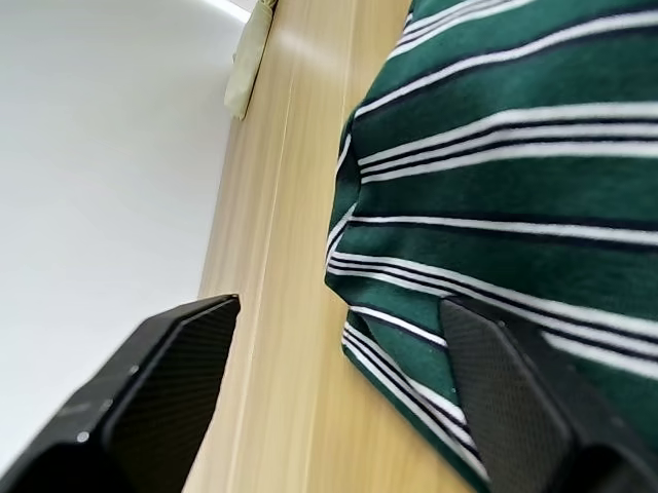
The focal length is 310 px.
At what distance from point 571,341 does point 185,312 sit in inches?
3.48

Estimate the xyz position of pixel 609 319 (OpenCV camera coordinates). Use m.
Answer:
(0.058, 0.011, 0.065)

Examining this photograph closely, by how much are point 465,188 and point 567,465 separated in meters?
0.069

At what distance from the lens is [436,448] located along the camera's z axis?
90 millimetres

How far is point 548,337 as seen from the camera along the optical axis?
2.90 inches

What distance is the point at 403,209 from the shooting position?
0.108m

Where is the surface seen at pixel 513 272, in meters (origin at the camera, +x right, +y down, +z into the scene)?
(0.047, 0.001, 0.081)

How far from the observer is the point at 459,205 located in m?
0.093

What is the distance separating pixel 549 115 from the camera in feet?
0.231

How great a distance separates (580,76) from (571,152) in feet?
0.053

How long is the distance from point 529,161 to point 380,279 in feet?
0.193

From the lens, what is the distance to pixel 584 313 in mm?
68

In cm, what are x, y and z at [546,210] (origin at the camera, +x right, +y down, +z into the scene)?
(5.0, -1.3, 7.3)

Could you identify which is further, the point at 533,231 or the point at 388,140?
the point at 388,140

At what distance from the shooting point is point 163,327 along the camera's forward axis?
6.7cm

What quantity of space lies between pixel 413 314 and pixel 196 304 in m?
0.066

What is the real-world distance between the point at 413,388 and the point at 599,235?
63 mm

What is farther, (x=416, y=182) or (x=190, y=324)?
(x=416, y=182)

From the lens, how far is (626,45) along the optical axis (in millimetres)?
60

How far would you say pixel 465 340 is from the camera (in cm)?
7.7

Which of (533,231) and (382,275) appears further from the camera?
(382,275)
